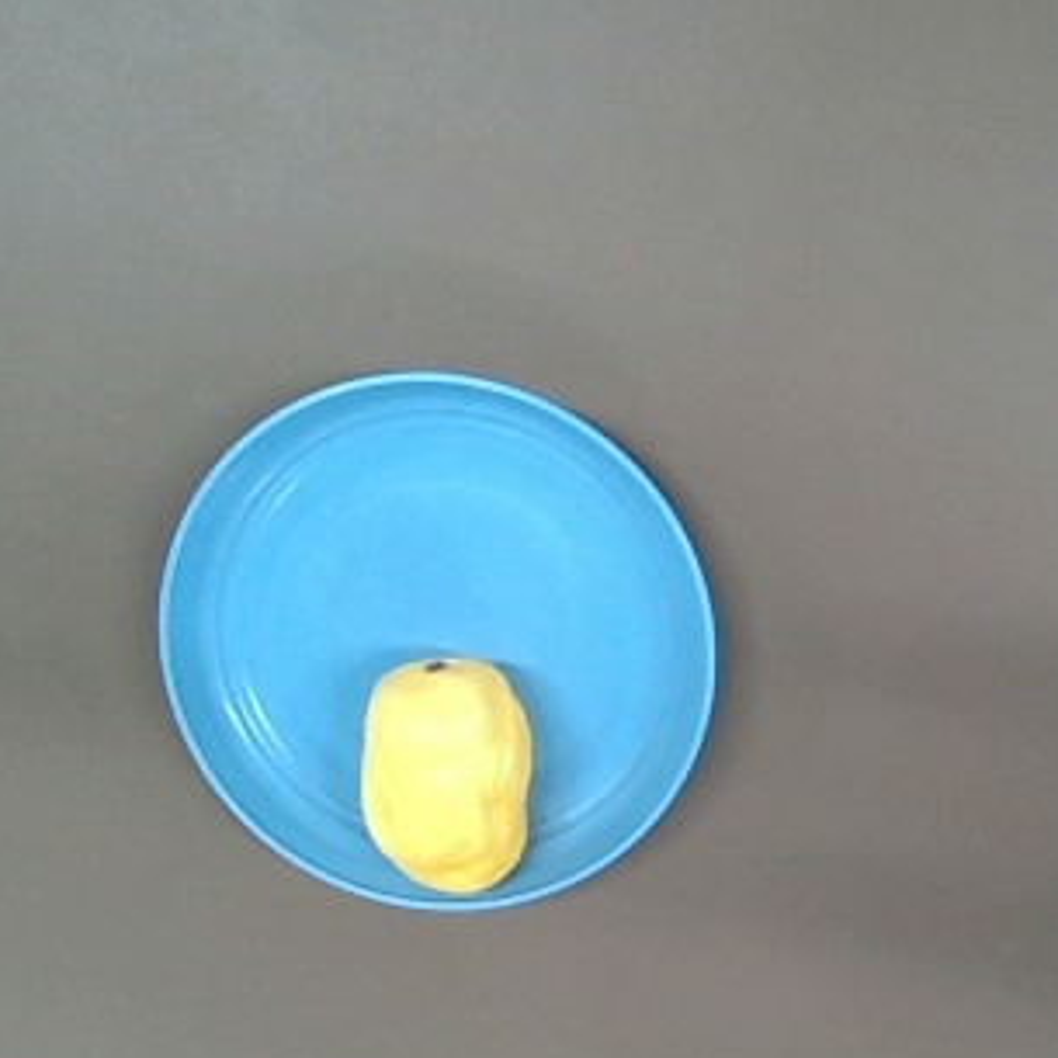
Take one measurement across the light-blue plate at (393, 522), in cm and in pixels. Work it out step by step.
True span ≈ 19.9 cm
Opposite edges: (161, 640), (712, 640)
Span in pixels = 712 - 161 = 551 px
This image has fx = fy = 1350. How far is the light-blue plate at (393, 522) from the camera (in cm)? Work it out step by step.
Distance = focal length × true span / span in pixels = 1350 × 19.9 / 551 = 48.8 cm
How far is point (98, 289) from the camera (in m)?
0.47
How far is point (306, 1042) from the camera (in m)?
0.55
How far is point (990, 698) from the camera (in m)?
0.51
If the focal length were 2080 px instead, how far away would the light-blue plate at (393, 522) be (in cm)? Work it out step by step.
Distance = focal length × true span / span in pixels = 2080 × 19.9 / 551 = 75.1 cm
